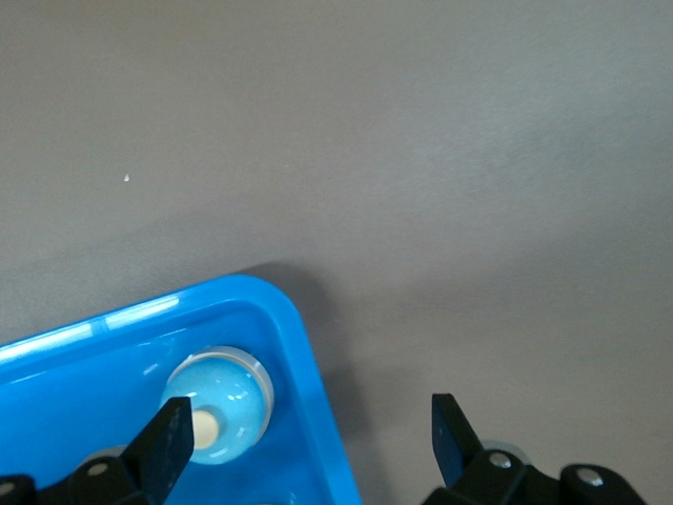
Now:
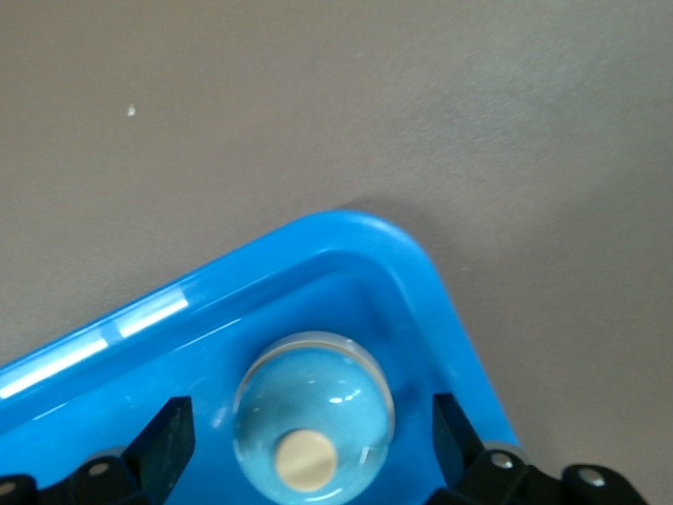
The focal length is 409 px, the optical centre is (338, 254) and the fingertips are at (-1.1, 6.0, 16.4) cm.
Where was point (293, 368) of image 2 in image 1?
[209, 371]
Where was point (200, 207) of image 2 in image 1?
[166, 250]
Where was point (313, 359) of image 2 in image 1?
[222, 367]
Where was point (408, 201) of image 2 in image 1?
[305, 269]
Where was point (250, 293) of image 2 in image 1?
[192, 315]
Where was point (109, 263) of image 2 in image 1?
[95, 278]
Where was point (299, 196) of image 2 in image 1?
[232, 254]
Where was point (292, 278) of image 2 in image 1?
[218, 310]
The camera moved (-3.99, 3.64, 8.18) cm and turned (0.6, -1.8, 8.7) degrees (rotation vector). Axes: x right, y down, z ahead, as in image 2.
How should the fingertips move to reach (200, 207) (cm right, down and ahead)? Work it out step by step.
Same point in image 1: (166, 250)
Lens distortion: small
Corrected for the turn = (166, 250) rotated by (-0.6, 1.8, -8.7) degrees = (183, 279)
Shift in y = 279 - 207 = 72 px
Pixels from centre = 279 - 254 = 25 px
Depth = (focal length * move down - pixels from centre * move ahead) / shift = (409 * 3.64 - 25 * 8.18) / 72 = (1488.76 - 204.5) / 72 = 1284.26 / 72 = 17.8 cm
Right of the camera = (x - centre x) * depth / focal length = (200 - 338) * 17.8 / 409 = -6.0 cm
Down from the camera = (y - centre y) * depth / focal length = (207 - 254) * 17.8 / 409 = -2.0 cm
From the fingertips = (right, down, depth) - fingertips = (-6.0, -2.0, 17.8) - (-1.1, 6.0, 16.4) = (-4.9, -8.0, 1.4) cm
Between the fingers? no
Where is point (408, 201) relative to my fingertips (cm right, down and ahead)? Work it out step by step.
Same point in image 1: (305, 269)
Lens distortion: small
Corrected for the turn = (305, 269) rotated by (-0.6, 1.8, -8.7) degrees = (321, 277)
Shift in x = 321 - 408 = -87 px
Pixels from centre = 321 - 338 = -17 px
Depth = (focal length * move right - pixels from centre * move ahead) / shift = (409 * (-3.99) - (-17) * 8.18) / (-87) = (-1631.91 - (-139.06)) / (-87) = -1492.85 / (-87) = 17.2 cm
Right of the camera = (x - centre x) * depth / focal length = (408 - 338) * 17.2 / 409 = 2.9 cm
Down from the camera = (y - centre y) * depth / focal length = (201 - 254) * 17.2 / 409 = -2.2 cm
From the fingertips = (right, down, depth) - fingertips = (2.9, -2.2, 17.2) - (-1.1, 6.0, 16.4) = (4.0, -8.2, 0.8) cm
Between the fingers? no
